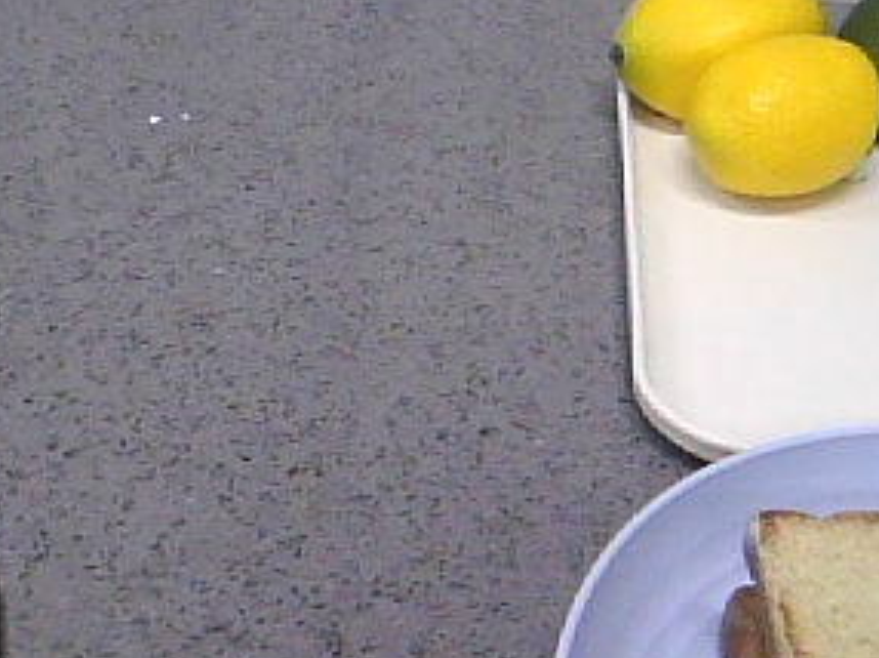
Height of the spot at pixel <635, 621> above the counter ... 1.8 cm
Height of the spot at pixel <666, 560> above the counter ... 2.2 cm
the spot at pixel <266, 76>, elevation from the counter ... 0.0 cm
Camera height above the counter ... 27.7 cm
